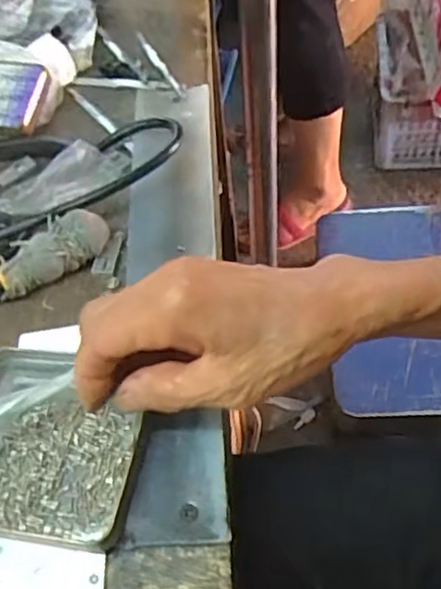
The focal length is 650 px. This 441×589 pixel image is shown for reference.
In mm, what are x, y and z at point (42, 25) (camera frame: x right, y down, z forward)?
(-144, -216, 541)

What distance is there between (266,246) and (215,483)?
25.13 inches

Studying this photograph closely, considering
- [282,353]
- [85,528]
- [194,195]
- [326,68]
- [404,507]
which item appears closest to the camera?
[282,353]

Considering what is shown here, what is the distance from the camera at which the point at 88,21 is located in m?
0.534

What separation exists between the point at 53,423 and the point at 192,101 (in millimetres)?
270

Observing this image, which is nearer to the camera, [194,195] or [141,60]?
[194,195]

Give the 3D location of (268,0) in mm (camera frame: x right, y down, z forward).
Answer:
(47, -293, 689)

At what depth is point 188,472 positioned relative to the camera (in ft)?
0.961

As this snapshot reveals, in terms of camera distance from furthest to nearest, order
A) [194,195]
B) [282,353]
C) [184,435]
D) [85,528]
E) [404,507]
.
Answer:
1. [194,195]
2. [404,507]
3. [184,435]
4. [85,528]
5. [282,353]

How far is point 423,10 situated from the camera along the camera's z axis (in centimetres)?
142.0

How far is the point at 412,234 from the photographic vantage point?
114.7 centimetres

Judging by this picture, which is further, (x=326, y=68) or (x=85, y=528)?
(x=326, y=68)

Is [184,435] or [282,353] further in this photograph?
[184,435]

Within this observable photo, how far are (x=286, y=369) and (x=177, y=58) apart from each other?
0.365 m

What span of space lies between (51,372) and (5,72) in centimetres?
26.1

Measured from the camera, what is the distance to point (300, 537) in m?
0.341

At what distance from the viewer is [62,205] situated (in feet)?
1.292

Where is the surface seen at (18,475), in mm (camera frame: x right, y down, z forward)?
(-96, 86, 300)

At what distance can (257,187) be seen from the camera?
0.858 metres

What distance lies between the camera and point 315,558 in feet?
1.115

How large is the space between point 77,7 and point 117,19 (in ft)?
0.216

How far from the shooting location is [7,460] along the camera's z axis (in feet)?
1.008

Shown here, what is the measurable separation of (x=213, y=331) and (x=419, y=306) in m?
0.087
